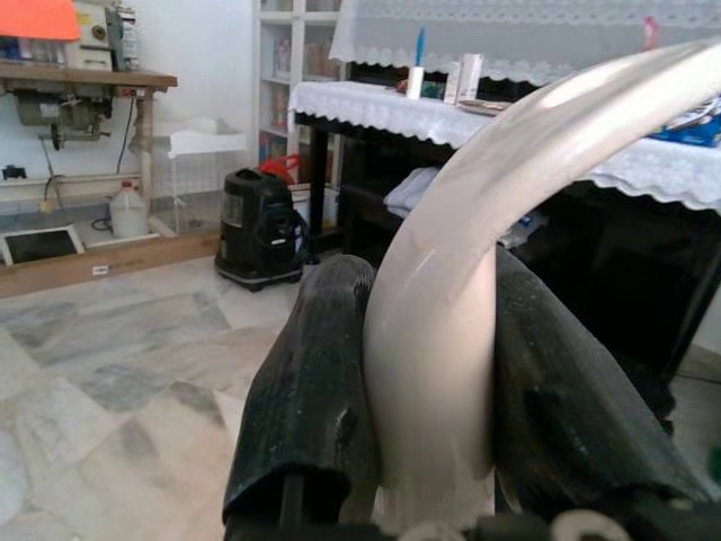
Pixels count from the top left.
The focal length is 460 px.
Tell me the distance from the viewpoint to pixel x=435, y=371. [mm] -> 61 mm.
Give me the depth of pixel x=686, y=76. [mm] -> 64 mm.
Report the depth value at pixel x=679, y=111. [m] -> 0.065 m.
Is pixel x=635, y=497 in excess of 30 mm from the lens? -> Yes.
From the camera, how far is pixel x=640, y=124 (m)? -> 0.063 m.
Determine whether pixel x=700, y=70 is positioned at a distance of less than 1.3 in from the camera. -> No.
